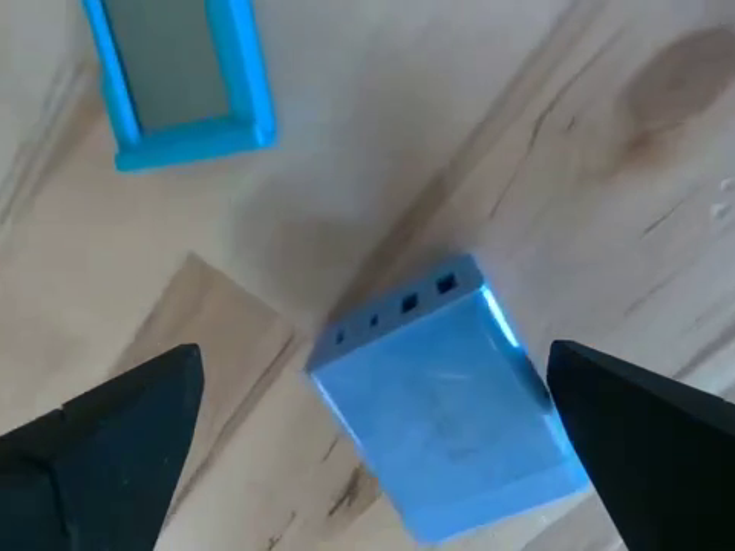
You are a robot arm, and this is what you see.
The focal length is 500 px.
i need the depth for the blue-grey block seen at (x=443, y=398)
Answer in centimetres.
about 11.0 cm

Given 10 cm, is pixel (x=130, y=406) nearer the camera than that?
yes

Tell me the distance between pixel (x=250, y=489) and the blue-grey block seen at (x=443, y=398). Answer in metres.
about 0.080 m

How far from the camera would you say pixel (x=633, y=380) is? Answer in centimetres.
about 8.7 cm

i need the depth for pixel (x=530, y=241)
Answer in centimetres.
about 12.6 cm

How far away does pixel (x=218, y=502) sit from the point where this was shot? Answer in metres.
about 0.156 m

